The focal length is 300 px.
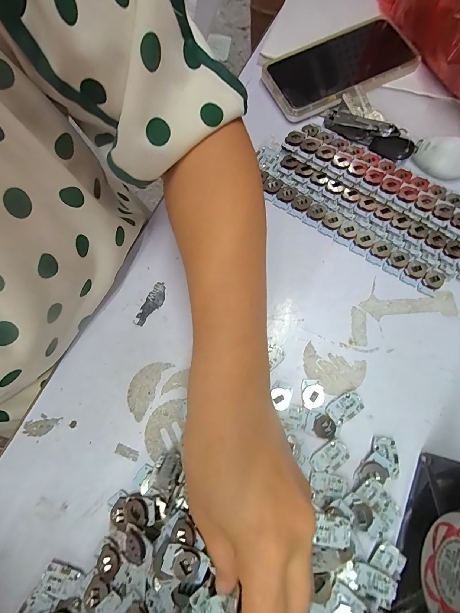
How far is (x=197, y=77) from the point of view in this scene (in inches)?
7.35

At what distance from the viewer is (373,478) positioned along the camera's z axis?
0.224 meters

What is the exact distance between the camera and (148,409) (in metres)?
0.252

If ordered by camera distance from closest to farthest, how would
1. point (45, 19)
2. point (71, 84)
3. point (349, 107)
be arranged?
1. point (45, 19)
2. point (71, 84)
3. point (349, 107)

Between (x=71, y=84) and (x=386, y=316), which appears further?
(x=386, y=316)

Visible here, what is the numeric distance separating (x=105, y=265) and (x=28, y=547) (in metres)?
0.224

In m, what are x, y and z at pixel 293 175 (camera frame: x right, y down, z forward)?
(0.066, -0.136, 0.308)

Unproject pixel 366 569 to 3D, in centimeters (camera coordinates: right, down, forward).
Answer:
(9.7, 18.6, 20.9)

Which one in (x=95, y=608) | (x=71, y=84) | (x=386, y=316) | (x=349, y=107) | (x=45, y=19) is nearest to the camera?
(x=45, y=19)

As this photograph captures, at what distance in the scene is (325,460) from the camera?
0.769 feet

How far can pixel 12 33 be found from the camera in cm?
13.7

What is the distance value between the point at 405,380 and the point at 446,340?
0.054 metres

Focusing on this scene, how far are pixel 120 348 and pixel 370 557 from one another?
0.254 meters

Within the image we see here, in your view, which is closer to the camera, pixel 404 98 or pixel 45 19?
pixel 45 19

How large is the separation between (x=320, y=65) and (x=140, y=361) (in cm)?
59.4

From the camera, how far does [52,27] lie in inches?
5.50

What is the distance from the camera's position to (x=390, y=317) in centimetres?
27.2

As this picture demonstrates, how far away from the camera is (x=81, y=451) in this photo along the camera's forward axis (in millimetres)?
243

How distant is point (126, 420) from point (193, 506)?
0.362 feet

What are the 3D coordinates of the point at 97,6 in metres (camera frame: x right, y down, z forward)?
(-0.064, -0.146, 0.144)

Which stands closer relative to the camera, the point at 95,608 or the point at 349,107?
the point at 95,608

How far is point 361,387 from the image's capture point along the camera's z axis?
0.253 metres

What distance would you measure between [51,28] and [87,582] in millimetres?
338
